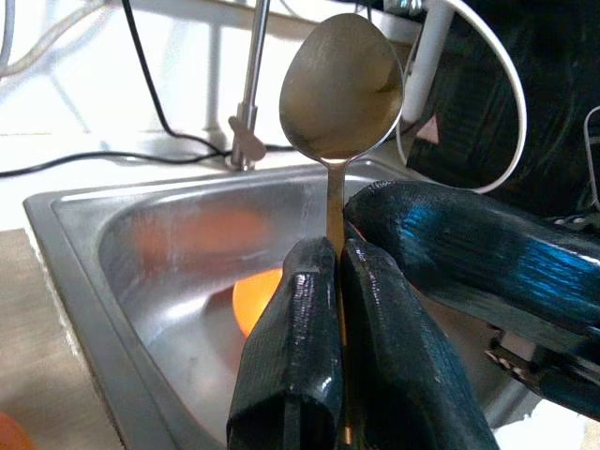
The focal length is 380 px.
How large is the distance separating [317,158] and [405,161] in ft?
2.004

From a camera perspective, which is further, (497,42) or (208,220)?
(208,220)

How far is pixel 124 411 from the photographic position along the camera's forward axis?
204mm

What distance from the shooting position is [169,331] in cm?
47.6

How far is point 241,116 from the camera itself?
0.509m

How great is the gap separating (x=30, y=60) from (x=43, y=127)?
97 mm

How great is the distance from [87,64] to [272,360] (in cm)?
47.1

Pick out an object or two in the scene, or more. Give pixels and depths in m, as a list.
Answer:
- shiny metal spoon (339, 88): 0.135 m

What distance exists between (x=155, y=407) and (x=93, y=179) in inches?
12.22

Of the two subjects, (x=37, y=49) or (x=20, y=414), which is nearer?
(x=20, y=414)

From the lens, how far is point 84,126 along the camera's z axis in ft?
1.466

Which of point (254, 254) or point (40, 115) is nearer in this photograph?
point (40, 115)

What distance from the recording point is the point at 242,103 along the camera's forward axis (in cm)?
50.2

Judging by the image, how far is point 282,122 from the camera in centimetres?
14.0

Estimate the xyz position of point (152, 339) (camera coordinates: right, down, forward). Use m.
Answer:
(-0.180, 0.134, 0.452)

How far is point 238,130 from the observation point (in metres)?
0.478

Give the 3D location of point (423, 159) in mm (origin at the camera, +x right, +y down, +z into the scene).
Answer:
(213, -120, 671)

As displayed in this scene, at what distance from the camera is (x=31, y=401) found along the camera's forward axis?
200 mm
